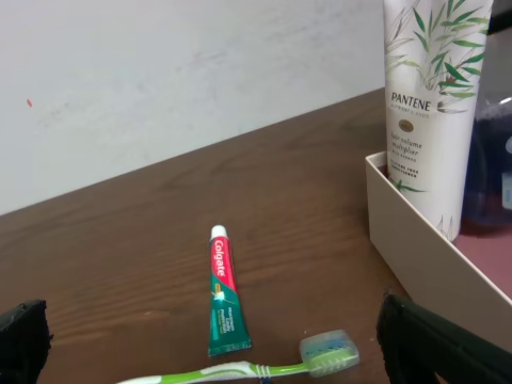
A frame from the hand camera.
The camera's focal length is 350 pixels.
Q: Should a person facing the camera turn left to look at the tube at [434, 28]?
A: yes
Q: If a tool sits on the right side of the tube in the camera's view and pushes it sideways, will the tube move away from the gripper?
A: no
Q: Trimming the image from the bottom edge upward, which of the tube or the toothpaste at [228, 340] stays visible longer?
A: the tube
